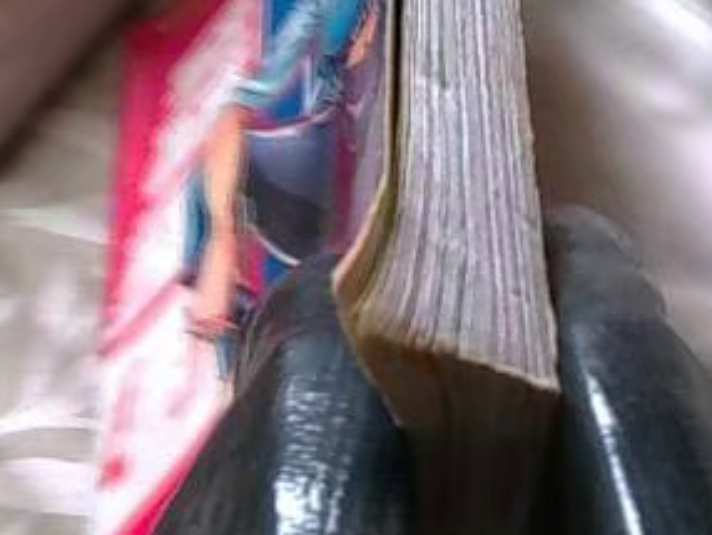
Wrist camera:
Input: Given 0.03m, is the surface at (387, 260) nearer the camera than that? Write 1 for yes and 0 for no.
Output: 0
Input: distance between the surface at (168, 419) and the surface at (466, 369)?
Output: 0.141m.
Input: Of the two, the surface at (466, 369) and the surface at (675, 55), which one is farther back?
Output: The surface at (675, 55).
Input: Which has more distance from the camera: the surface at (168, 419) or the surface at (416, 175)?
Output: The surface at (168, 419).
